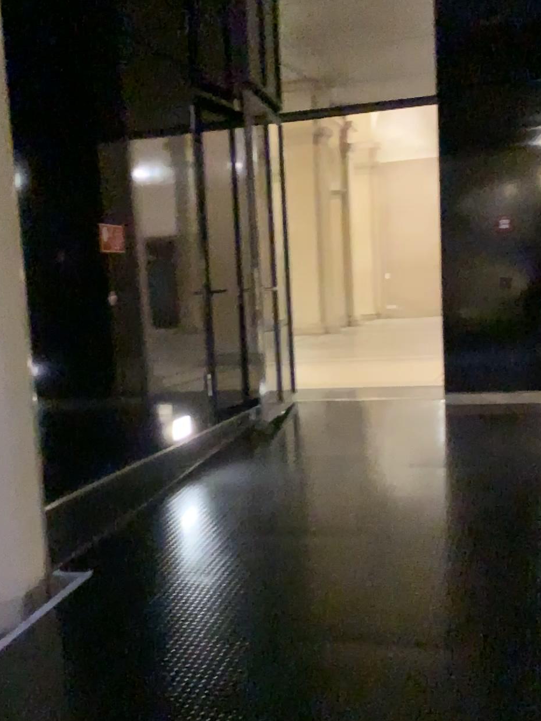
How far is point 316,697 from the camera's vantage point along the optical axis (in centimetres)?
304

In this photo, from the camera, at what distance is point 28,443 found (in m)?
4.18

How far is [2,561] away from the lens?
415cm

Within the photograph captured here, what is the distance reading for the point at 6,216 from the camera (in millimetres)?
4142

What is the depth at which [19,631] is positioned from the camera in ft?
12.8

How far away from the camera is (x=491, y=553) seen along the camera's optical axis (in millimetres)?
4303

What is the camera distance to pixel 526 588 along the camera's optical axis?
3880mm

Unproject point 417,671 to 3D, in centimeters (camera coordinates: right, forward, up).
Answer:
(51, 319, -107)

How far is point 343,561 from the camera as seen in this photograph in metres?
4.27

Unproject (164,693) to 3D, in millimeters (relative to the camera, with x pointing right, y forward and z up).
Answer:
(-365, 3135, -1139)

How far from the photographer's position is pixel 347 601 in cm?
381

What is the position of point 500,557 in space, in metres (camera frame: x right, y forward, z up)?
(1.05, 4.23, -0.90)
